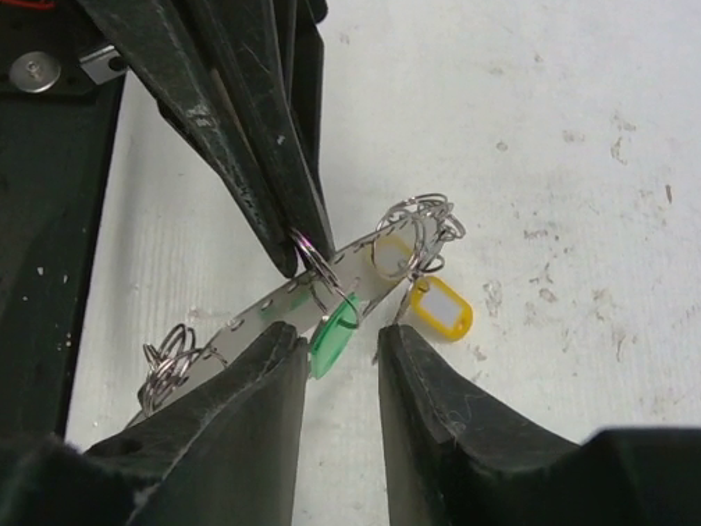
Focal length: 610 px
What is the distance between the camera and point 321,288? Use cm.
15.8 cm
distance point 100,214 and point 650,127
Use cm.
35.1 cm
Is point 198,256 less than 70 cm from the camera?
Yes
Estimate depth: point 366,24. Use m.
0.410 m
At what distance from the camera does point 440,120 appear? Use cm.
38.7 cm
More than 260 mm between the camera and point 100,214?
Yes
